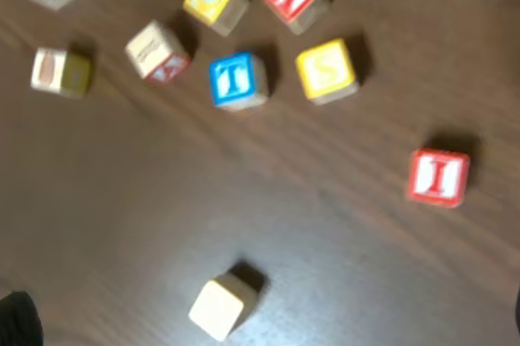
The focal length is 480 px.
Q1. What tool-frame translation puts the tip on the yellow-topped cube located at (217, 3)?
A1. Move 3.4 centimeters left, 2.5 centimeters up and 27.2 centimeters forward.

Q2. How far ahead of the fingertips is the yellow cube located at (324, 68), measured along the gripper's pointing direction?
A2. Looks like 22.7 centimeters.

Q3. Exercise: find the lateral displacement from the fingertips to the yellow cube located at (324, 68).
A3. From here, 3.7 centimeters right.

